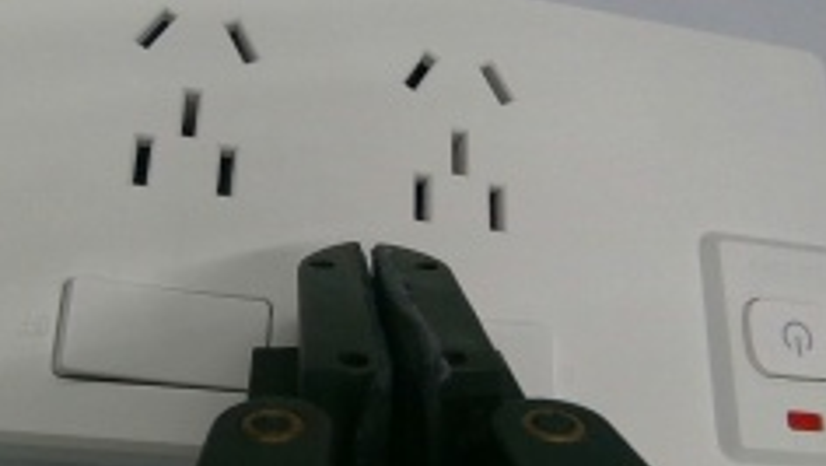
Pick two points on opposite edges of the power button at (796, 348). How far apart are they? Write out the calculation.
True span ≈ 1.3 cm
Edges: (796, 303), (796, 376)
Span in the image = 376 − 303 = 73 px
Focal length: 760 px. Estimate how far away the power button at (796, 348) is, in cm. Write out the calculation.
Distance from the camera = focal length × true span / span in the image = 760 × 1.3 / 73 = 13.5 cm
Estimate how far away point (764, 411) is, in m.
0.121
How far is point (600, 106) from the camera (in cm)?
13.3
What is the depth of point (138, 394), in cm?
10.5
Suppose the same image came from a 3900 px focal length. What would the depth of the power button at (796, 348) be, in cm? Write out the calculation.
Distance from the camera = focal length × true span / span in the image = 3900 × 1.3 / 73 = 69.5 cm
